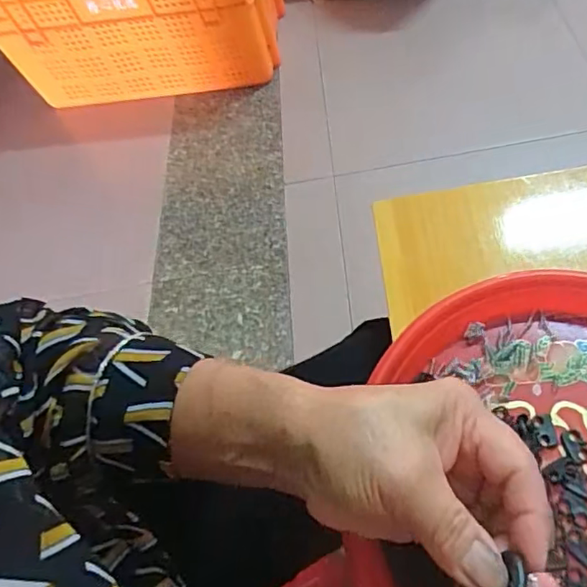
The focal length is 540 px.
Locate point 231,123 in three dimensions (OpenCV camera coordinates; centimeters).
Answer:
(-13.7, -39.0, 122.8)

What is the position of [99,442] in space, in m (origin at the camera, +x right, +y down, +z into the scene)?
(-0.095, 0.072, 0.320)

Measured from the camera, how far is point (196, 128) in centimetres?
123.8

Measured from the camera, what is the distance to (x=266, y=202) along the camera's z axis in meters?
1.09

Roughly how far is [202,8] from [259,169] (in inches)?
13.26

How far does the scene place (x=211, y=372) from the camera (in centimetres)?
30.0

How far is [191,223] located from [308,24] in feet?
2.34

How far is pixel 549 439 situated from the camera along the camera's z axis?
30.7cm

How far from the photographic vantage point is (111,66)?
1210mm

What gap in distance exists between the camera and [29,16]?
1090 mm

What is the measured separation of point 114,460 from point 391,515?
16.1 centimetres

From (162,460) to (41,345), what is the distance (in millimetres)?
91

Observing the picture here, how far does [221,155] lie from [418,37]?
72.7 cm

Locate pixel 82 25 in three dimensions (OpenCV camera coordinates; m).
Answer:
(-0.419, -0.545, 1.106)

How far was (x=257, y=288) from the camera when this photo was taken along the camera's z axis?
39.85 inches

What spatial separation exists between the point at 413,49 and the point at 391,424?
1467 millimetres

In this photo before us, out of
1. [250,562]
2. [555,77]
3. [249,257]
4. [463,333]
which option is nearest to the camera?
[463,333]

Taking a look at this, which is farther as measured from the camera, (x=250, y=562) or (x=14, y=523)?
(x=250, y=562)

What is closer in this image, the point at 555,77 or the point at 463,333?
the point at 463,333

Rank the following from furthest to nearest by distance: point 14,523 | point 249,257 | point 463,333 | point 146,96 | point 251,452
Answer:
point 146,96 → point 249,257 → point 463,333 → point 251,452 → point 14,523

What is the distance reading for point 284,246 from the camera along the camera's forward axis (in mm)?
1032

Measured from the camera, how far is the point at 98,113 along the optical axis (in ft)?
4.81

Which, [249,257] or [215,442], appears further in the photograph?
[249,257]
